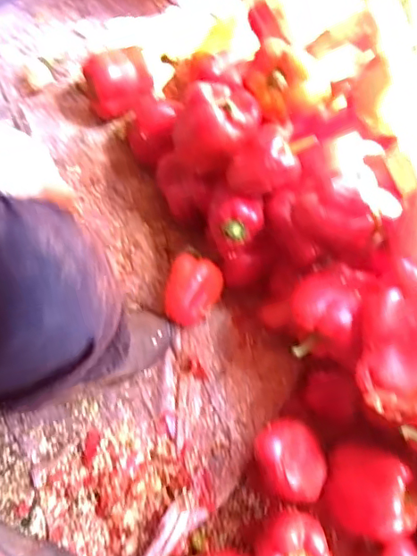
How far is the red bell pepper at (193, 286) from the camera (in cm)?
75.9
